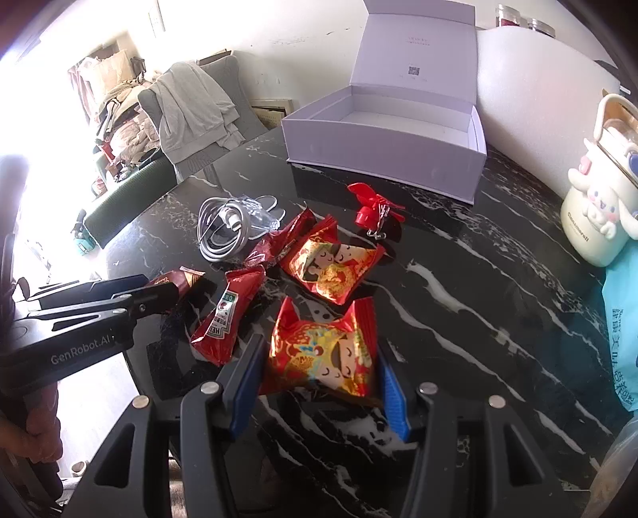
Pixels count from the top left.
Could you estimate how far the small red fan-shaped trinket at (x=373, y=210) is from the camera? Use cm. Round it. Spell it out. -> Nineteen centimetres
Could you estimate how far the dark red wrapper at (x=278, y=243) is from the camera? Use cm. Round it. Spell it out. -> Nineteen centimetres
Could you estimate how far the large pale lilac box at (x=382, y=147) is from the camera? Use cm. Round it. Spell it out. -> Twenty-two centimetres
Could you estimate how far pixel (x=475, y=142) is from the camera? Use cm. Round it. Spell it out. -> Twenty-four centimetres
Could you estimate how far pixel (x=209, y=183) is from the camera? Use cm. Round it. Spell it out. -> Twenty-nine centimetres
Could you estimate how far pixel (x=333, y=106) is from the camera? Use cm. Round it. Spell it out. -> Thirty-three centimetres
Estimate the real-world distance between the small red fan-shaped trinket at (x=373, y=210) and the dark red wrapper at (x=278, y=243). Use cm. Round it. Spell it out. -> Eight centimetres
